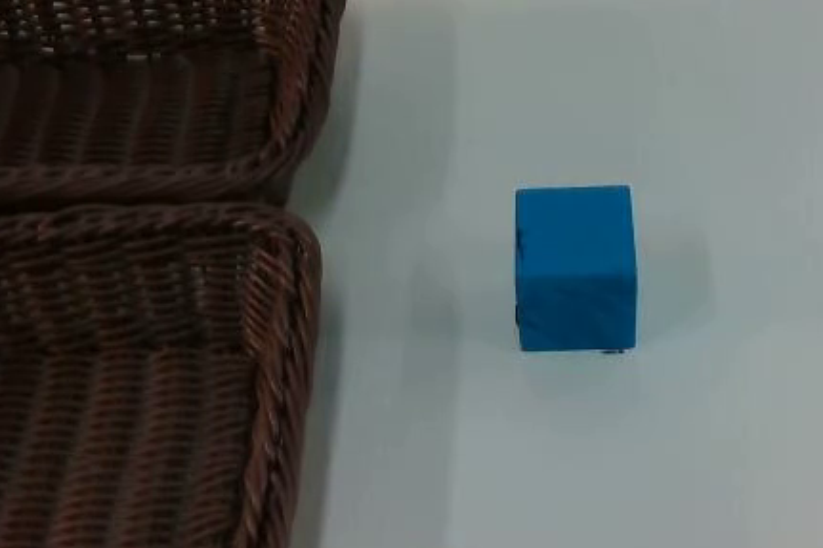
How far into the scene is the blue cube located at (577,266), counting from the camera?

453 millimetres.

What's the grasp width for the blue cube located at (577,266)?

48 millimetres.

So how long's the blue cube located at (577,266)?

67 millimetres.

